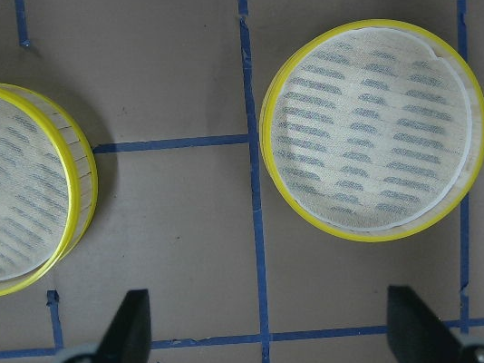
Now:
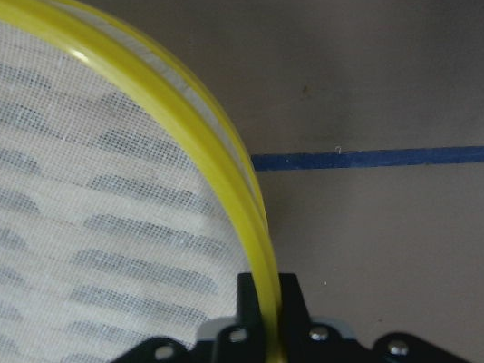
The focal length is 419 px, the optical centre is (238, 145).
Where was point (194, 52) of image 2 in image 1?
[65, 91]
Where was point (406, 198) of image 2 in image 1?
[183, 165]
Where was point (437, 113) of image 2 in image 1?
[193, 119]
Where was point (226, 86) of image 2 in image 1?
[82, 108]
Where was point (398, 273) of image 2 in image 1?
[185, 209]
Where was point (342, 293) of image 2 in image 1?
[155, 221]
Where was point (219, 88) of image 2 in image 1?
[79, 109]
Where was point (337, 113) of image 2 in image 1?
[141, 121]
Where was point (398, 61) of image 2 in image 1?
[169, 92]
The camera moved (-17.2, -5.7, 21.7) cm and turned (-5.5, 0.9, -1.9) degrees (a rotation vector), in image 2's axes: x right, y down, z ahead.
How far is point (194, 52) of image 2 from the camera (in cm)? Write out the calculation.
Match in image 1: (65, 91)
Lens distortion: small
With the camera's turn undone = (65, 91) rotated by (5.5, -0.9, 1.9) degrees = (57, 43)
Shift in x = 57 - 194 = -137 px
Pixels from centre = 57 - 238 = -181 px
Depth = (focal length · move right - pixels from centre · move ahead) / shift = (419 · (-17.2) - (-181) · 21.7) / (-137) = (-7206.8 - (-3927.7)) / (-137) = -3279.1 / (-137) = 23.9 cm
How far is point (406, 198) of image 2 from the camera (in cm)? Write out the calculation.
Match in image 1: (183, 165)
Lens distortion: small
With the camera's turn undone = (183, 165) rotated by (5.5, -0.9, 1.9) degrees = (176, 123)
Shift in x = 176 - 406 = -230 px
Pixels from centre = 176 - 238 = -62 px
Depth = (focal length · move right - pixels from centre · move ahead) / shift = (419 · (-17.2) - (-62) · 21.7) / (-230) = (-7206.8 - (-1345.4)) / (-230) = -5861.4 / (-230) = 25.5 cm
